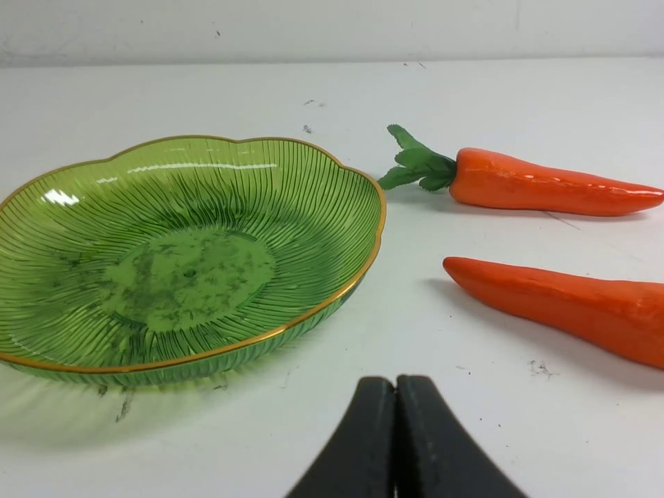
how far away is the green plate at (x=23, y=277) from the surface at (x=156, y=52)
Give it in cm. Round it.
41
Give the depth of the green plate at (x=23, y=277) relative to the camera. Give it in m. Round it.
0.38
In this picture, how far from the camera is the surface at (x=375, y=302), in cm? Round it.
36
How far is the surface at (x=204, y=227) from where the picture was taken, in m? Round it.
0.44
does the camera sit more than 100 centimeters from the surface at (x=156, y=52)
No.
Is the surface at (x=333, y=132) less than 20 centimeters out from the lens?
No.
